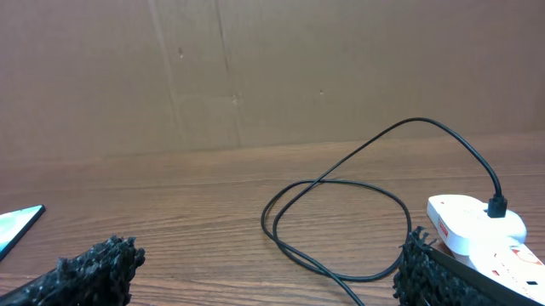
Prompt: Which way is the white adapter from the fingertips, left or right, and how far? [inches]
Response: 8.1 inches right

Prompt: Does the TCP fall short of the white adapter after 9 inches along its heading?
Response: nope

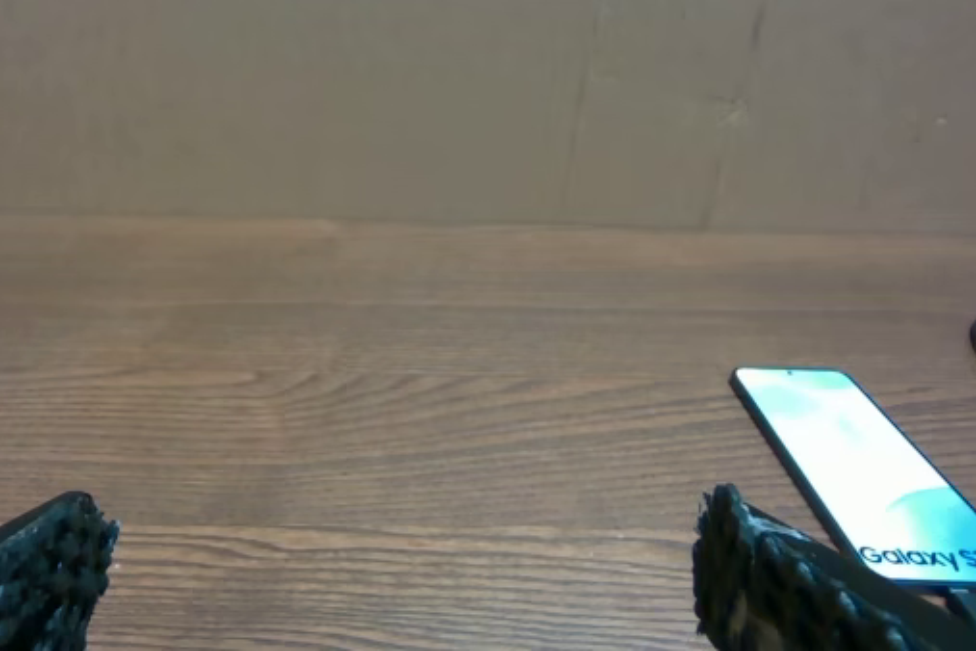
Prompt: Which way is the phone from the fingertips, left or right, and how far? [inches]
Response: 9.4 inches right

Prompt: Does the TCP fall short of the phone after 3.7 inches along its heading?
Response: yep

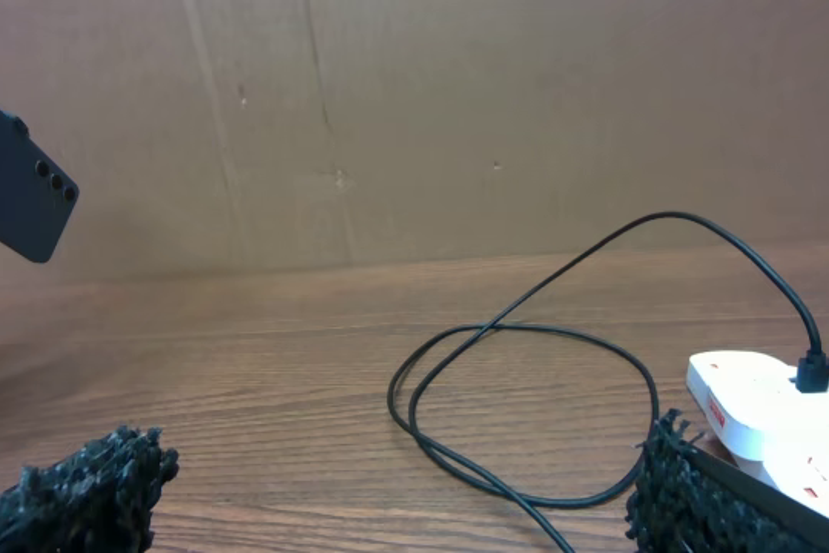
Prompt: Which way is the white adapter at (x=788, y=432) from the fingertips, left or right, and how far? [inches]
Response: 8.1 inches right

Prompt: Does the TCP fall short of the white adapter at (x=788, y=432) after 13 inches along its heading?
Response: nope

